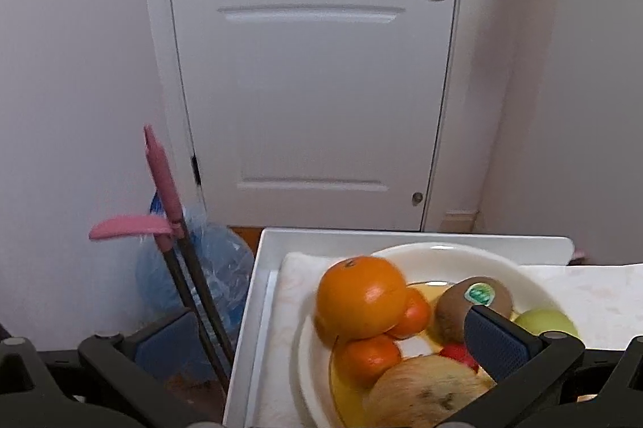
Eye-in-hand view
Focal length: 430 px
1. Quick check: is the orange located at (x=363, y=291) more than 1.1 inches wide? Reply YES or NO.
YES
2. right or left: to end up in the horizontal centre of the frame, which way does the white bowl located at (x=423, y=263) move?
left
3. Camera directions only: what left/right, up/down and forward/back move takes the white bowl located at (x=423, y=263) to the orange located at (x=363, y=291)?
left: 2.1 inches, down: 0.3 inches and back: 3.3 inches
